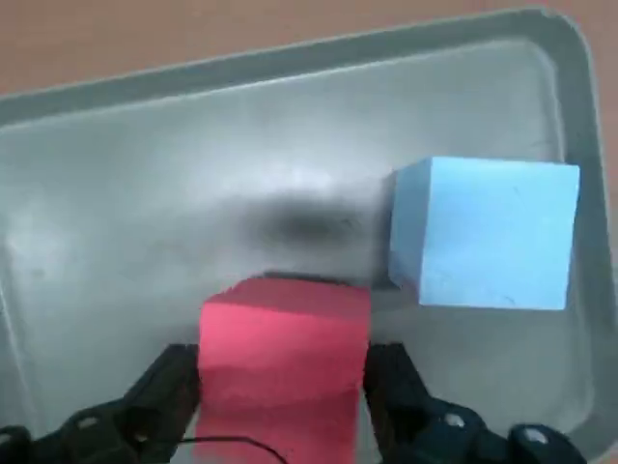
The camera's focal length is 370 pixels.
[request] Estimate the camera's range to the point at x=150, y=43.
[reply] About 20.4 centimetres
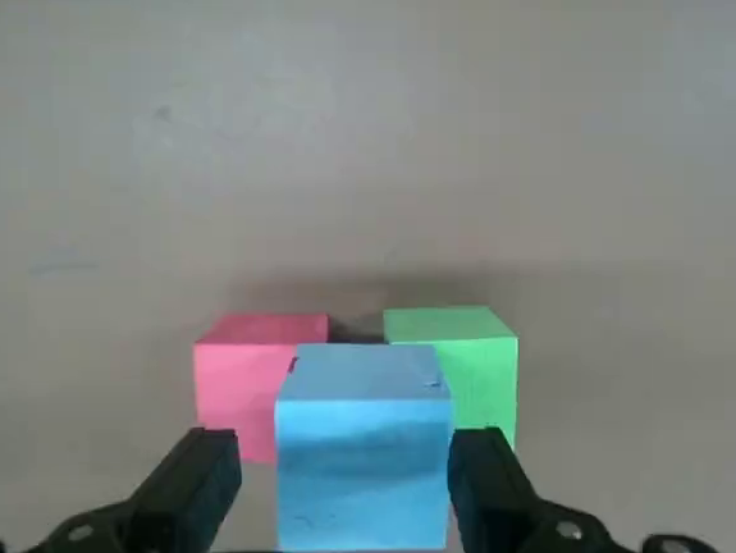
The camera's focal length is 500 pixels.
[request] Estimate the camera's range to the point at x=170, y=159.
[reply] About 26.6 centimetres
